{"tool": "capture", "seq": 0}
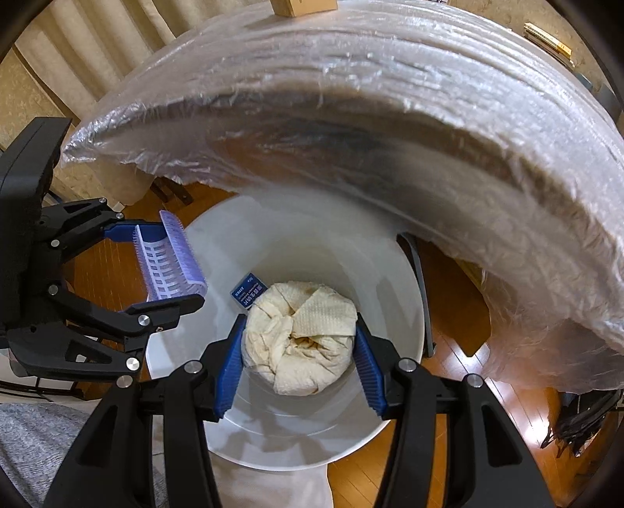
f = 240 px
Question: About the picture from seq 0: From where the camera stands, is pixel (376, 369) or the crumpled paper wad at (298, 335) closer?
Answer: pixel (376, 369)

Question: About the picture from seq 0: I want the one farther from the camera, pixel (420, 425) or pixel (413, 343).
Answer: pixel (413, 343)

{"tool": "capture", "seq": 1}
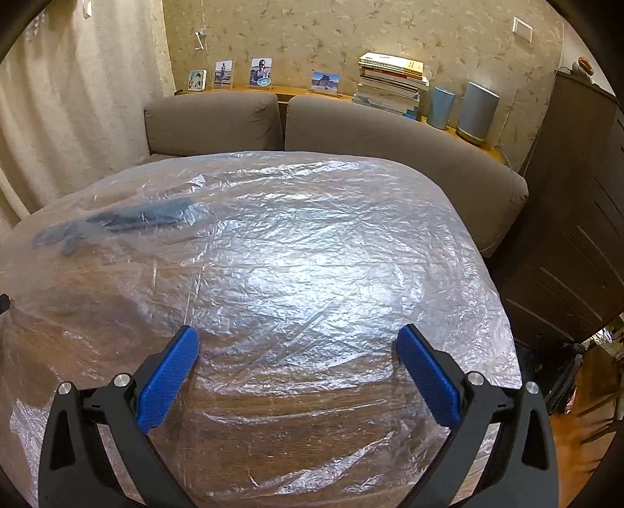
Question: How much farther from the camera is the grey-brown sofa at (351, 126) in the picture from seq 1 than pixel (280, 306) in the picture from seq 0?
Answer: 565 mm

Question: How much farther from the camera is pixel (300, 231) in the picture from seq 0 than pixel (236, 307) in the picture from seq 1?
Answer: 113 mm

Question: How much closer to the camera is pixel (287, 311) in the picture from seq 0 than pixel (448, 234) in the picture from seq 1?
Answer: 34 mm

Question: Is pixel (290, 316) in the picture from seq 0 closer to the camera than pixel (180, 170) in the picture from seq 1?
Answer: yes

